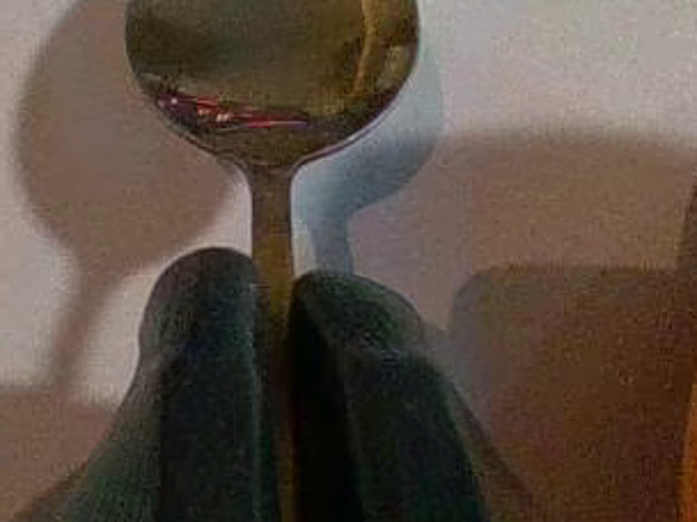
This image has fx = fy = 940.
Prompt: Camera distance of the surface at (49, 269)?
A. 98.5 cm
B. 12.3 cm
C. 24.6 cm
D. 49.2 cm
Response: B. 12.3 cm

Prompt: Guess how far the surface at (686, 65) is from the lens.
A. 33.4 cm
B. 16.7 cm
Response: B. 16.7 cm

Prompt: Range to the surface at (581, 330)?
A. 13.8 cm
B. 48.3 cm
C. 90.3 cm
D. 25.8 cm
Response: A. 13.8 cm

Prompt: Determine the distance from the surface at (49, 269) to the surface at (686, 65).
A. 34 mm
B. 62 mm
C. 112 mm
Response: C. 112 mm

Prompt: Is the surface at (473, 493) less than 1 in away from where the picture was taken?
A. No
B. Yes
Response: A. No

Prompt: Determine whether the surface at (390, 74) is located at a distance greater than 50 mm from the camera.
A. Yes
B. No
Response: A. Yes

